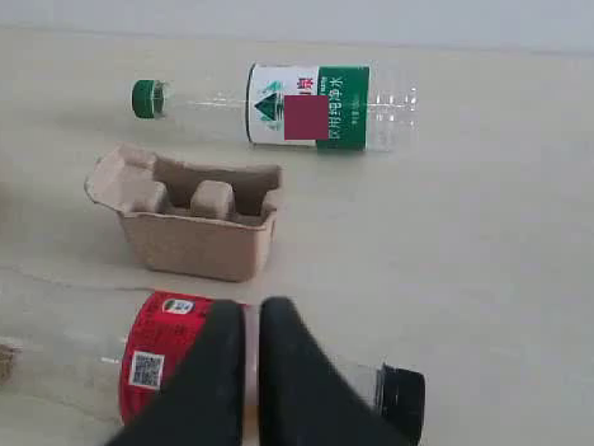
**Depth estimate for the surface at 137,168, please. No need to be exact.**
approximately 16 inches

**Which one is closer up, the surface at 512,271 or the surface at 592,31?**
the surface at 512,271

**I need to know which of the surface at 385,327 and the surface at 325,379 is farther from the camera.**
the surface at 385,327

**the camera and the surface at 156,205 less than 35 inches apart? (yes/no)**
yes

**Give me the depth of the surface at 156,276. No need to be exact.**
approximately 15 inches

